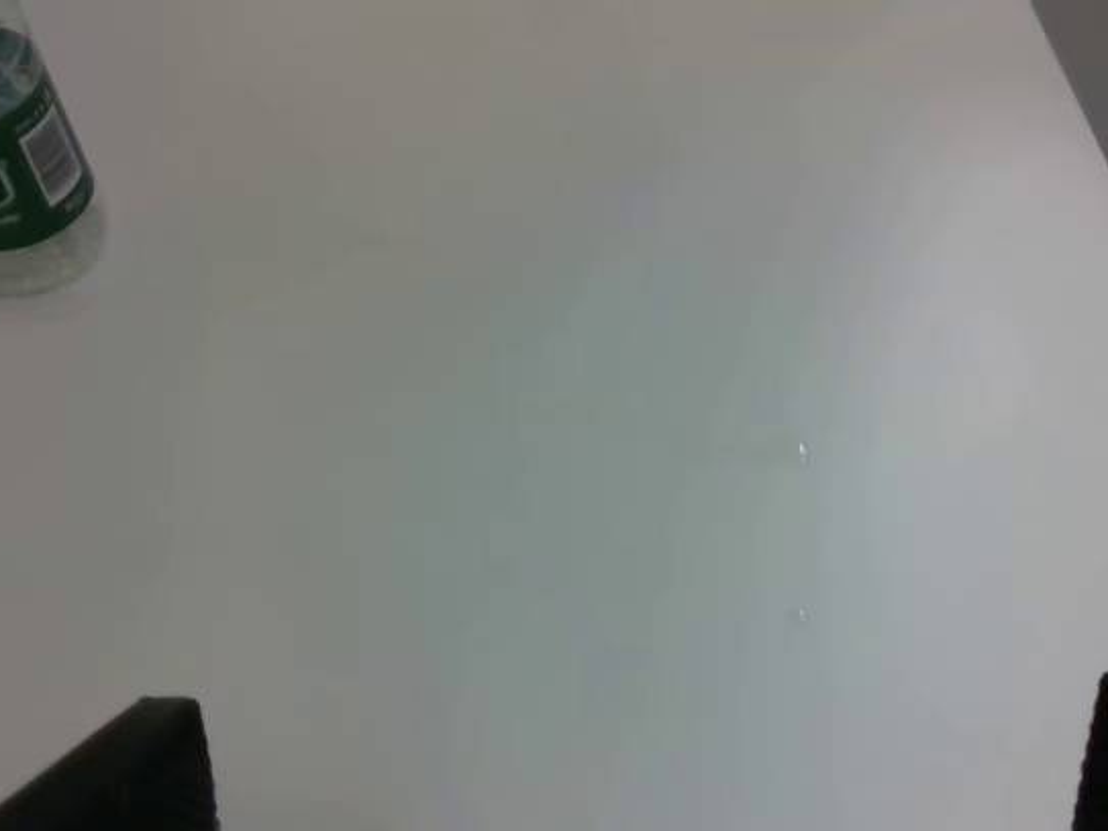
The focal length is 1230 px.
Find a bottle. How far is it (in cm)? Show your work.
Position in the image: (33, 205)
Opposite edges: (35, 47), (35, 292)
Span in the image = 292 - 47 = 245 px
Physical span ≈ 8.7 cm
Depth = focal length · physical span / span in the image = 1230 · 8.7 / 245 = 43.7 cm
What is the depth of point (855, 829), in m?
0.36
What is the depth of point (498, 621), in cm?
39.0
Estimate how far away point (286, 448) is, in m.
0.43
